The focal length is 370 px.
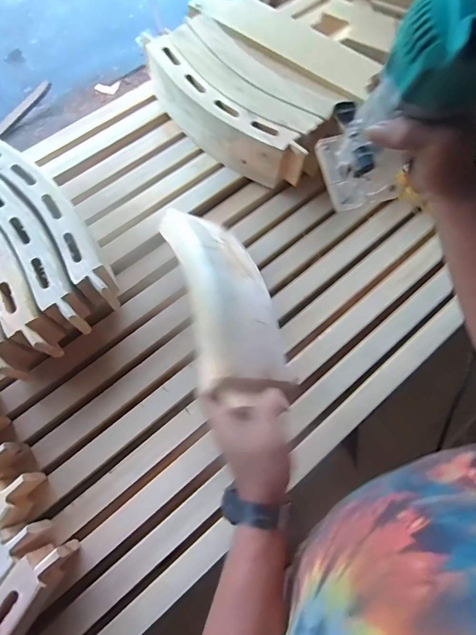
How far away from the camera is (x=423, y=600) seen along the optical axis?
19.3 centimetres

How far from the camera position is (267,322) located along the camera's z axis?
424 mm

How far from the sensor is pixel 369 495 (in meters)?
0.324

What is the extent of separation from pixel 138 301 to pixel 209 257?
0.571 feet

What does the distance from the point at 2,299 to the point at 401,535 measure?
484mm

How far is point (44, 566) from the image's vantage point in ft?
1.350

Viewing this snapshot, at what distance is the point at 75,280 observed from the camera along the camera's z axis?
0.476 meters

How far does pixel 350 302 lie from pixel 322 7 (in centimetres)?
57.9

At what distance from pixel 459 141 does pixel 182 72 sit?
0.457 meters

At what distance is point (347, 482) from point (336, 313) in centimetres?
27.2

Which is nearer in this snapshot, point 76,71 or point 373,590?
point 373,590

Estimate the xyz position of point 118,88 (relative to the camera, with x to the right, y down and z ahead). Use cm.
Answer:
(-61.0, -116.6, 190.5)

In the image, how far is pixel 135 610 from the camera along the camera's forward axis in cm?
51.2

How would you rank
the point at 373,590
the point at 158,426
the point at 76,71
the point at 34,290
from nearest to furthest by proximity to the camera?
the point at 373,590 < the point at 34,290 < the point at 158,426 < the point at 76,71

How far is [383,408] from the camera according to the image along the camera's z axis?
631 millimetres

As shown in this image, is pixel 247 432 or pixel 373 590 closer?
pixel 373 590

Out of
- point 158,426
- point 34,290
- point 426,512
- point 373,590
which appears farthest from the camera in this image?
point 158,426

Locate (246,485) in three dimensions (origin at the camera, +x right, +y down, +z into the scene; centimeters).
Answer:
(0.8, 15.9, 35.5)

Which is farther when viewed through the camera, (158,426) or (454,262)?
(158,426)

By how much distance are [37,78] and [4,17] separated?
1.801 ft

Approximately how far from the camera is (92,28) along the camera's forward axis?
2.103 metres

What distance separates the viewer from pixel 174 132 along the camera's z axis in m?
0.661

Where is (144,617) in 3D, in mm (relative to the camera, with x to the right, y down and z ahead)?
(-123, 396, 493)
